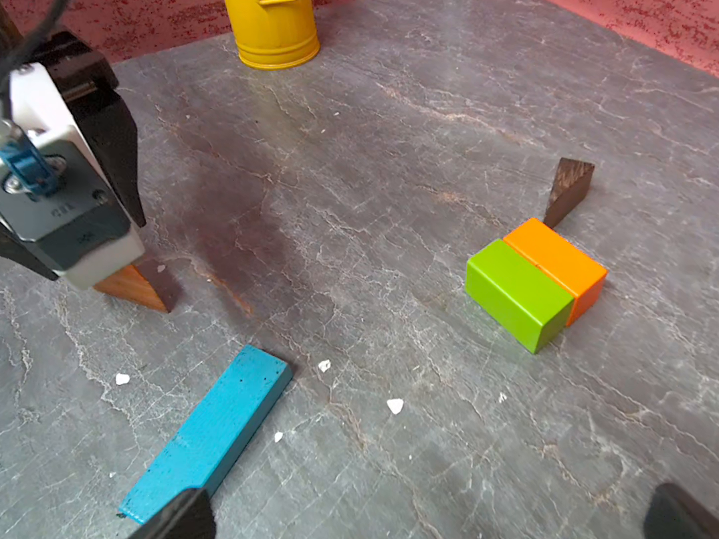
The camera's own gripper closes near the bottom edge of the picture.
The gap between the jaw tips and the dark wedge is about 27cm.
The approach-axis offset between the TCP and the blue bar is 10cm.
To line the gripper up with the blue bar, it needs to move 11cm to the left.
